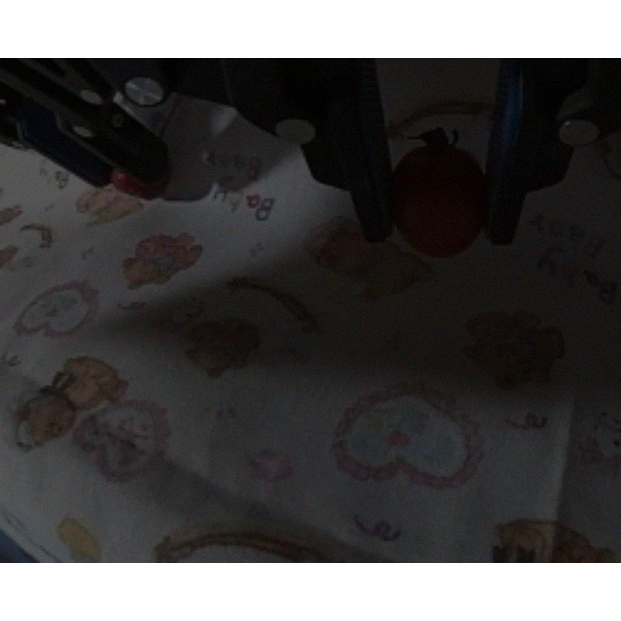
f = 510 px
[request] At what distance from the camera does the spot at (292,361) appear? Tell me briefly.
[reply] About 14.2 cm from the camera.
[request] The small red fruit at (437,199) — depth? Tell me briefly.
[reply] 10.9 cm, roughly.
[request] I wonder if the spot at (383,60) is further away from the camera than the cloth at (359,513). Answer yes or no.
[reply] yes
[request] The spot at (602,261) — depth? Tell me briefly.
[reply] That's 14.8 cm.
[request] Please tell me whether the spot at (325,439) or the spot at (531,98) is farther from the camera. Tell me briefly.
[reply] I think the spot at (325,439).
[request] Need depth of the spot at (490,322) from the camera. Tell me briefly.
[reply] The spot at (490,322) sits about 14.8 cm away.
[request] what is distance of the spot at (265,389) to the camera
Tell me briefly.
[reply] 13.4 cm.
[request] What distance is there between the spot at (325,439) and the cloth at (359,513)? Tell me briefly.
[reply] Around 2.2 cm.
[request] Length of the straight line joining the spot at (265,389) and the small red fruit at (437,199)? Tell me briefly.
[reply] It's about 6.6 cm.
